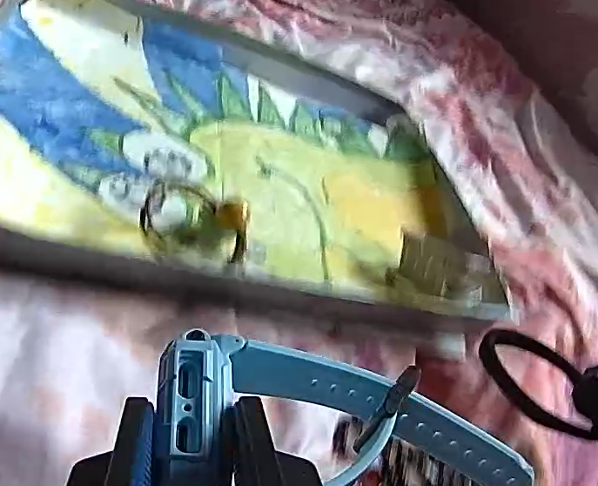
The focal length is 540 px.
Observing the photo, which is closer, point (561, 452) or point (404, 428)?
point (404, 428)

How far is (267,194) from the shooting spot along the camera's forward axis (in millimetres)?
335

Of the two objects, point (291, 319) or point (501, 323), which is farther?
point (501, 323)

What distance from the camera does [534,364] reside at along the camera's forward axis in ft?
1.057

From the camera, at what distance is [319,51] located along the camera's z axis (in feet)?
2.529

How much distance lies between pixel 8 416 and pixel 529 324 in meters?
0.338

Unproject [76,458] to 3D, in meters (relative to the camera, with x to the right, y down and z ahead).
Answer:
(-0.075, 0.074, 0.162)

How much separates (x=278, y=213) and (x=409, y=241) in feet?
0.278

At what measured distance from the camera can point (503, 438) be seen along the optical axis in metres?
0.270

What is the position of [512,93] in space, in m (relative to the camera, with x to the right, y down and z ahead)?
(0.508, -0.345, 1.150)

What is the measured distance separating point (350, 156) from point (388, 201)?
0.049m

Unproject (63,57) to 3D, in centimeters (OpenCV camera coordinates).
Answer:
(-15.3, -12.9, 32.1)

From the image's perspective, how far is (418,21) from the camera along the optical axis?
1.368m

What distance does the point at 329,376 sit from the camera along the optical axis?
0.140 meters

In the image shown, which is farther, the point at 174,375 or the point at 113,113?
the point at 113,113

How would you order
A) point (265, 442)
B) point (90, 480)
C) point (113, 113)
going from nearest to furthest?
point (90, 480) → point (265, 442) → point (113, 113)

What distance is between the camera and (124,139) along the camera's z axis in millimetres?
301

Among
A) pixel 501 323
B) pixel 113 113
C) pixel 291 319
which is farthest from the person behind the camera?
pixel 501 323

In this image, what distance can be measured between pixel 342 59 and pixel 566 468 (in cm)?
66.5

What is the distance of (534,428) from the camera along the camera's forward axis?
10.79 inches

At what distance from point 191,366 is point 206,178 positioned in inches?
8.18

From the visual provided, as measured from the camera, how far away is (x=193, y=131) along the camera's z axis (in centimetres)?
34.1

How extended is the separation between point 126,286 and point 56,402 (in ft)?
0.222
